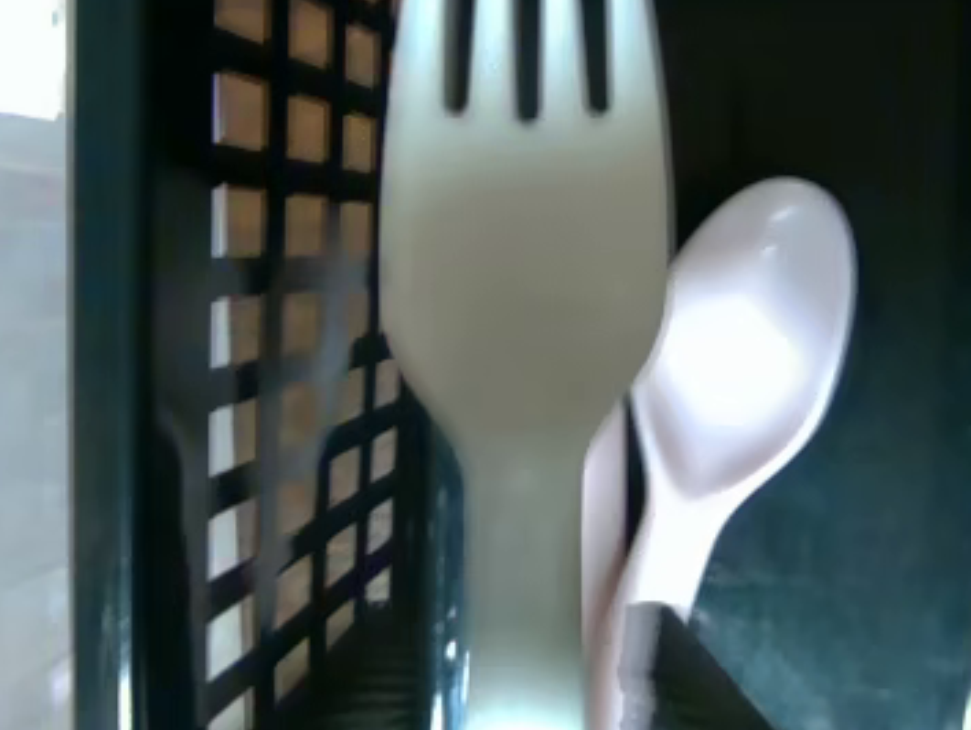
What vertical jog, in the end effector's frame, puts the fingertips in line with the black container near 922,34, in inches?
up by 2.2 in
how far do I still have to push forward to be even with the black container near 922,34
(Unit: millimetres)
84 mm
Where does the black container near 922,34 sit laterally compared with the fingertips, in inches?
right by 2.6 in
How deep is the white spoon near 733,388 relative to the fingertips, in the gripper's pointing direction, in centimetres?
5.8 cm
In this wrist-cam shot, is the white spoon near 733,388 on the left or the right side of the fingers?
right
